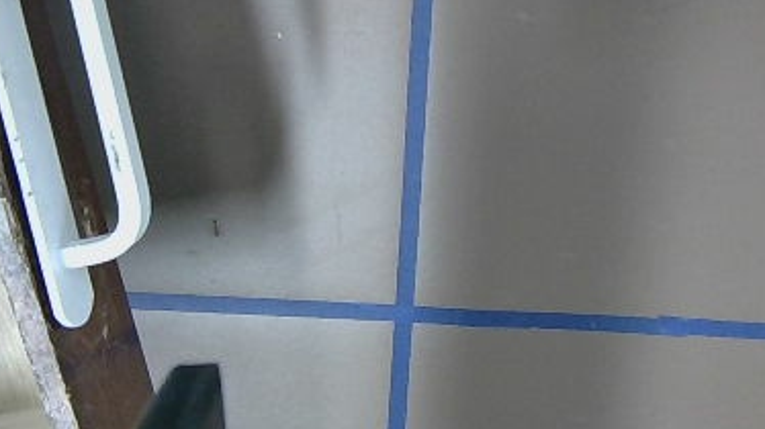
Q1. remaining fingertip advance to the handle in inches? Answer None if you can't see it.
A1. 6.2 inches.

